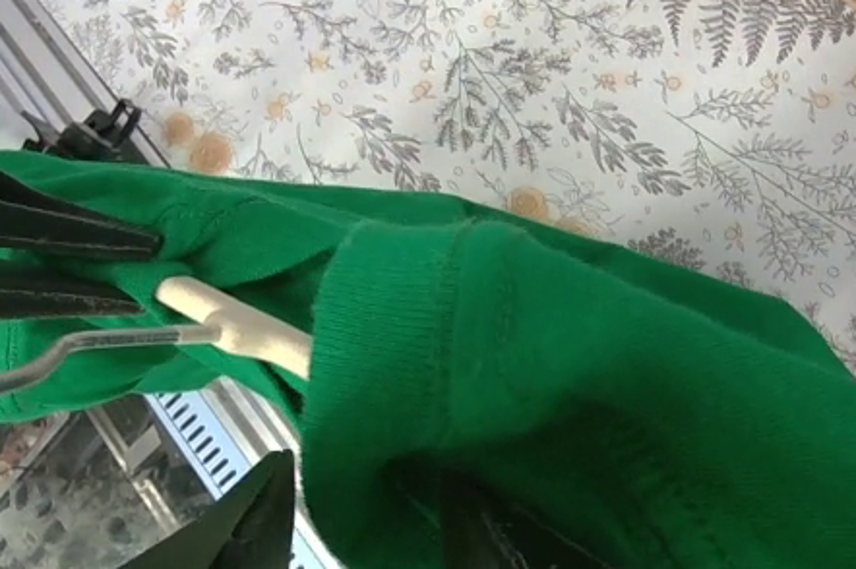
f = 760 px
my fingertips and the green fabric at 642,399: how far apart?
Answer: The green fabric at 642,399 lies roughly 57 mm from the fingertips.
